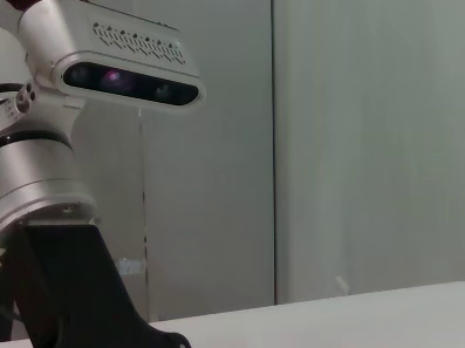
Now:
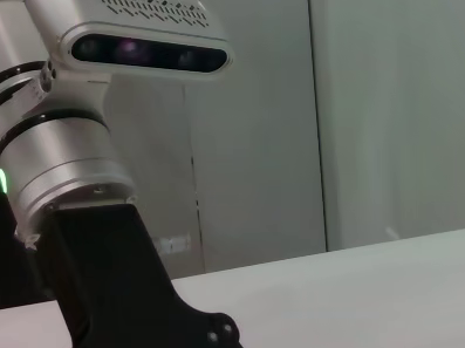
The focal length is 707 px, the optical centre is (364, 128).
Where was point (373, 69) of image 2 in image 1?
[332, 118]
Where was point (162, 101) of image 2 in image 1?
[118, 134]
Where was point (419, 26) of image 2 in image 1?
[380, 80]
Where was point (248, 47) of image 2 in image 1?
[211, 86]
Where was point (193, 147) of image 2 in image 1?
[147, 182]
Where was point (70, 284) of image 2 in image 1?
moved
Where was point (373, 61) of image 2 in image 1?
[333, 110]
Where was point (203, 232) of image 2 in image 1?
[149, 270]
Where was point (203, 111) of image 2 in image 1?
[159, 147]
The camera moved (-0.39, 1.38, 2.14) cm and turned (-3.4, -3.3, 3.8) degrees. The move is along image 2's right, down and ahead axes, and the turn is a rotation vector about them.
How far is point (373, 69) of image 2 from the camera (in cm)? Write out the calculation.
Same point in image 1: (332, 118)
Lens distortion: small
Without the rotation = (332, 118) rotated by (3.4, 3.3, -3.8) degrees = (371, 77)
Parallax in y = 77 - 69 = 8 px, too small to triangulate
Depth by eye ≈ 149.8 cm
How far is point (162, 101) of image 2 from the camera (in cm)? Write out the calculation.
Same point in image 1: (118, 134)
Lens distortion: small
Without the rotation = (118, 134) rotated by (3.4, 3.3, -3.8) degrees = (162, 107)
Parallax in y = 107 - 101 = 6 px, too small to triangulate
Depth by eye ≈ 170.5 cm
